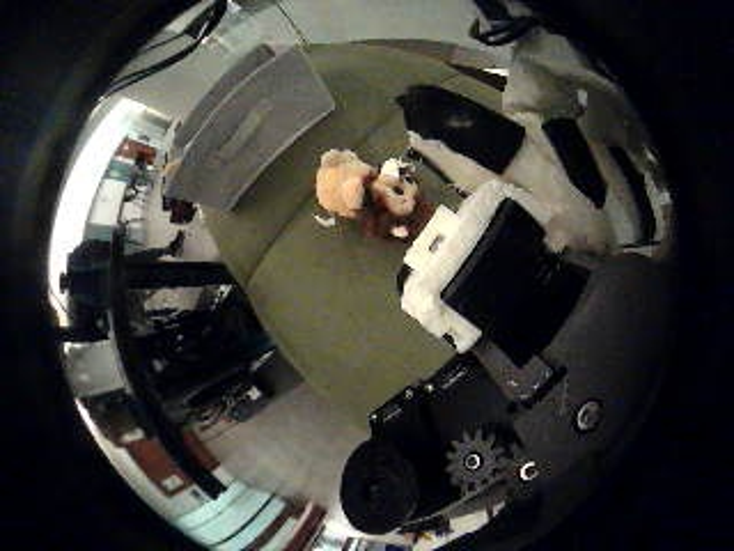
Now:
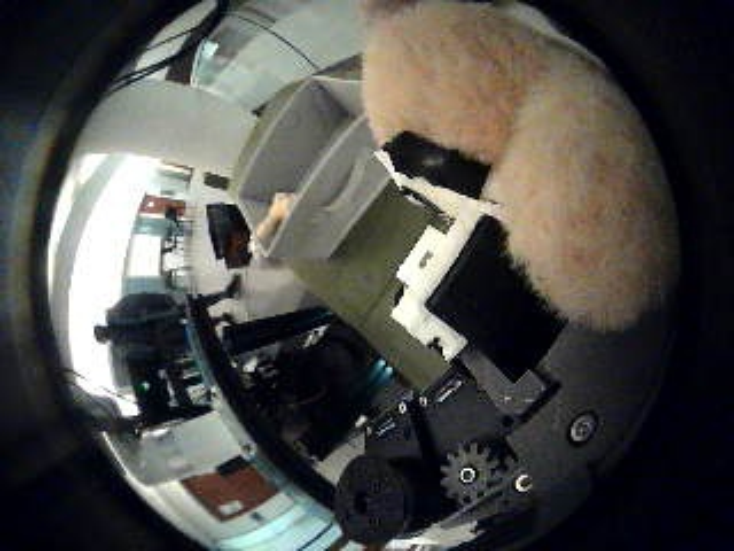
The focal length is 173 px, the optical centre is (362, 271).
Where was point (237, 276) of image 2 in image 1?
[181, 233]
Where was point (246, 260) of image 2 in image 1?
[189, 216]
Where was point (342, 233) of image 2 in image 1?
[245, 184]
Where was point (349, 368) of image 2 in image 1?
[247, 334]
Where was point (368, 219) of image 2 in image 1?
[268, 173]
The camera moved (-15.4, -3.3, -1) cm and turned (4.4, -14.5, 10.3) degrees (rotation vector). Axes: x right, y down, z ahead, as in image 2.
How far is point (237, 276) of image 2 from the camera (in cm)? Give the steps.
Same point in image 1: (181, 233)
Lens distortion: too large to triangulate
Depth: about 168.3 cm
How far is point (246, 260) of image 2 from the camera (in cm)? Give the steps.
Same point in image 1: (189, 216)
Lens distortion: too large to triangulate
Depth: about 122.3 cm
